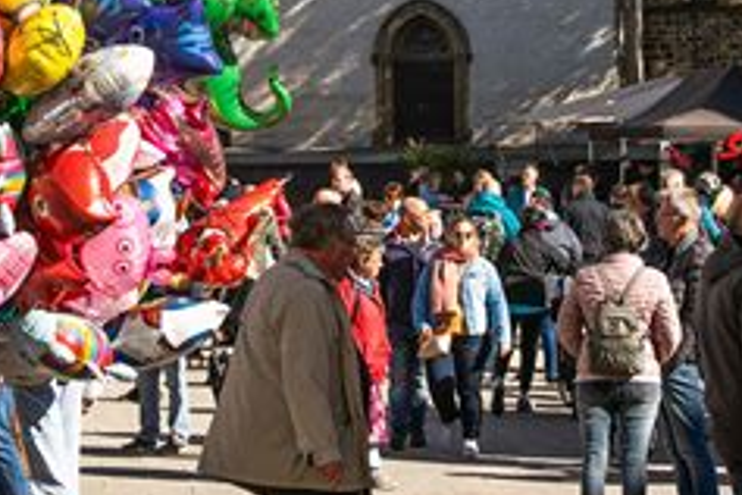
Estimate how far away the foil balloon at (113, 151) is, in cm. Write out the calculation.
Edge pixels: (98, 125), (129, 179)
Real size: about 22.3 cm
Size in the image = sqrt((129 - 98)^2 + (179 - 125)^2) = 62 px
Focal length: about 2760 px
Distance = focal length * real size / size in the image = 2760 * 22.3 / 62 = 992.7 cm
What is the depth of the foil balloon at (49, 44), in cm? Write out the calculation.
Edge pixels: (43, 5), (43, 93)
Real size: about 30.6 cm
Size in the image = 93 - 5 = 88 px
Distance = focal length * real size / size in the image = 2760 * 30.6 / 88 = 959.7 cm
